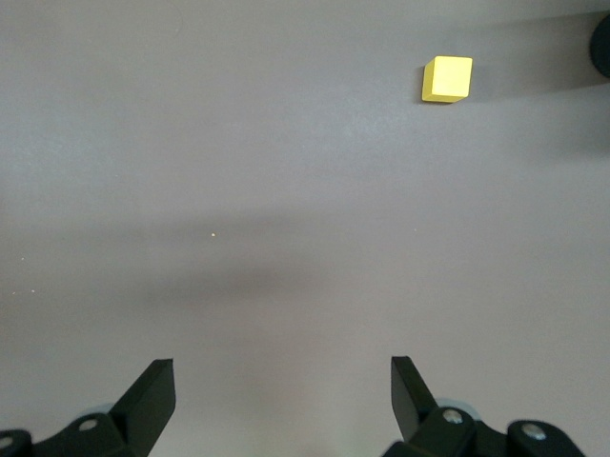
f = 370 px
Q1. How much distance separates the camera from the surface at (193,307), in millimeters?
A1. 590

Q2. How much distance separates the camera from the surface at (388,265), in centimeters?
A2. 57.3

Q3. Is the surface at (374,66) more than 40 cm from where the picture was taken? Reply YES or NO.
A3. YES.

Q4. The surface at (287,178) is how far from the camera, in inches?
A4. 21.8

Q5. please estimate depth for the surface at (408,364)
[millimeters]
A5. 144

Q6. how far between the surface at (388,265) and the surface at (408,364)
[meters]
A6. 0.438

